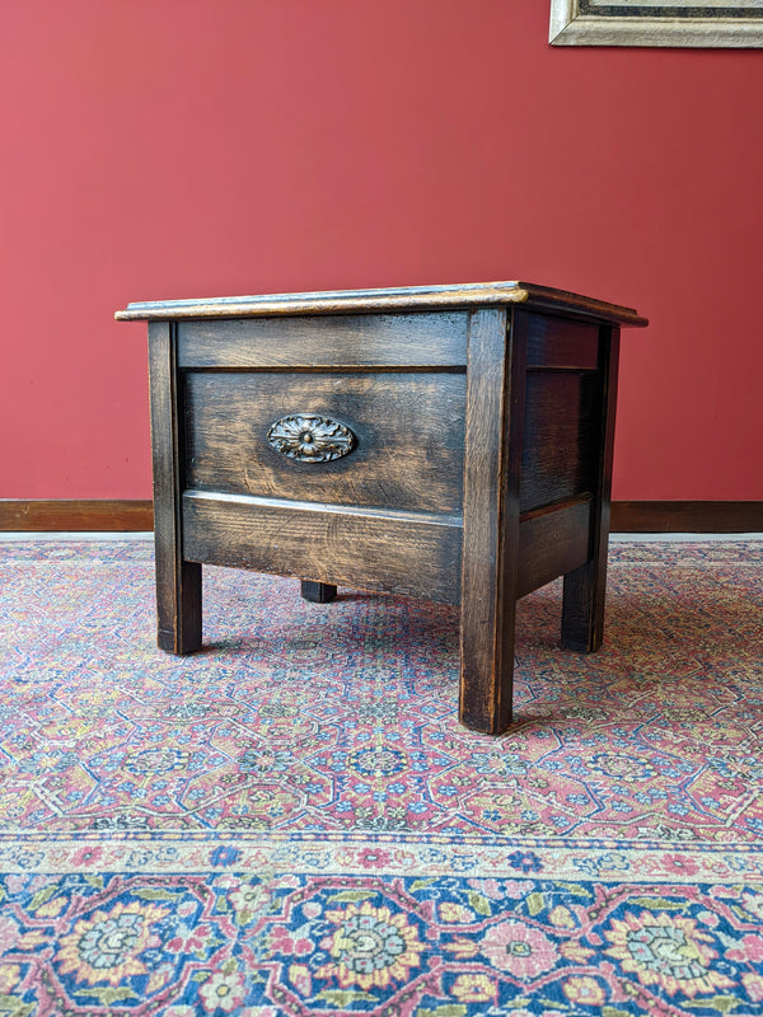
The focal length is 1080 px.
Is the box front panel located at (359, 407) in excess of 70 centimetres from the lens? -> Yep
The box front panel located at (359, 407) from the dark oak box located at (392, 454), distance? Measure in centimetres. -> 6.4 centimetres
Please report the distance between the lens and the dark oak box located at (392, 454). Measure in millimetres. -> 1136 millimetres
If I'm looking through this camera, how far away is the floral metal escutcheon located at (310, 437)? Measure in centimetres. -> 117.2 centimetres
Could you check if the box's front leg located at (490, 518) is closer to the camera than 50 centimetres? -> Nope
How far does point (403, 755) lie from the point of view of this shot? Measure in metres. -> 1.052 metres
